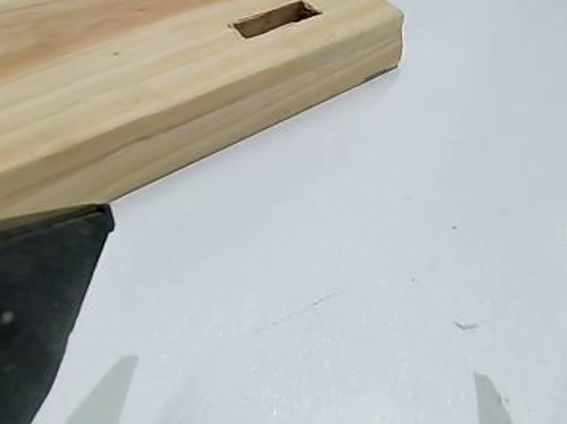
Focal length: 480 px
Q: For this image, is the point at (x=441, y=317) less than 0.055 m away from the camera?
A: no
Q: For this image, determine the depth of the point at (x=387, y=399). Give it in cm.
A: 11.8 cm
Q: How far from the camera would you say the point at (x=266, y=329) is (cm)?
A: 13.0 cm
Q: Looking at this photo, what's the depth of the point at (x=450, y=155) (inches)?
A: 6.7 in
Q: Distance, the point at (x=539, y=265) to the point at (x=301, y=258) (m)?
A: 0.073 m
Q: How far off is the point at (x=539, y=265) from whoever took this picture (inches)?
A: 5.5 in
